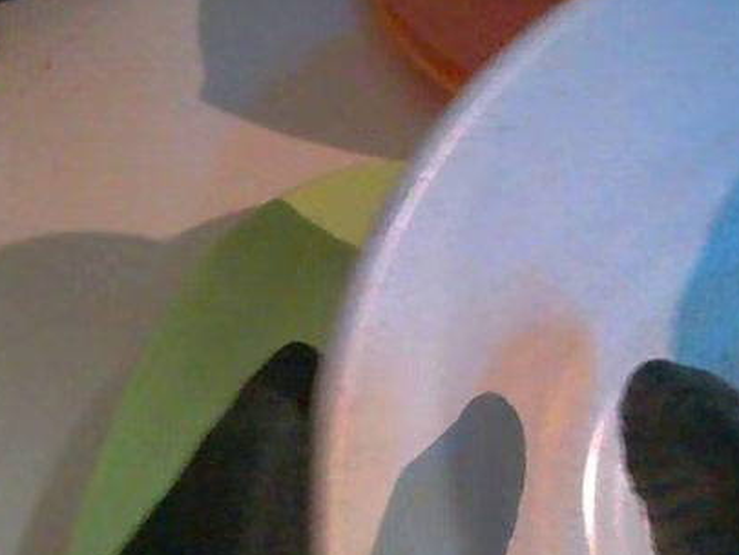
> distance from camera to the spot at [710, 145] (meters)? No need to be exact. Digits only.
0.12
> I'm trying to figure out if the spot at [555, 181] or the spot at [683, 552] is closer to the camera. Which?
spot at [683, 552]
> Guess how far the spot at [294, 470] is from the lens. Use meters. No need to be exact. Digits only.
0.07
